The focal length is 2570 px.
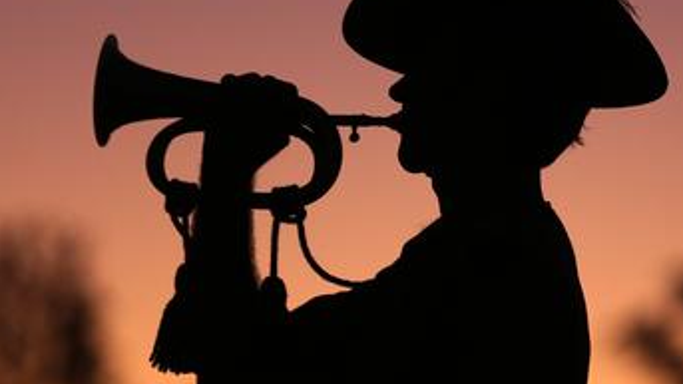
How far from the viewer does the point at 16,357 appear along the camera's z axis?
35108mm

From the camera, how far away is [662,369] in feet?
89.1

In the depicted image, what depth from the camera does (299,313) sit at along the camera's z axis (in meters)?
5.87

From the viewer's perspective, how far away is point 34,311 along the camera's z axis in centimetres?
3495

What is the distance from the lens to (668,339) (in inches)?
1072

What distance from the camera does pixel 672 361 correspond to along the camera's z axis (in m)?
27.2

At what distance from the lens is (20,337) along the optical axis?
3505 cm

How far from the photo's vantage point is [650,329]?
2729cm
